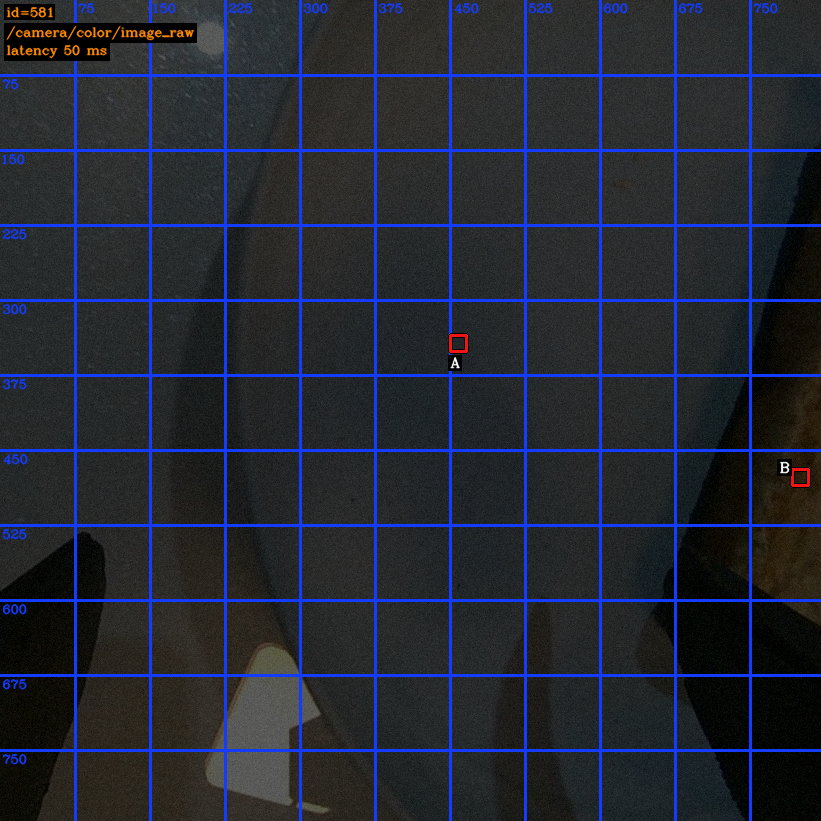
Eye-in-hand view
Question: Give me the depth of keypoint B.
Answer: about 12.1 cm

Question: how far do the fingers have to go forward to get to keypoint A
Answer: about 3.5 cm

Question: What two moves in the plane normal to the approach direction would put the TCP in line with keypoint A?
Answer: 1.6 cm to the right, 2.0 cm up

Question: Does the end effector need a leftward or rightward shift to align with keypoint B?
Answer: right

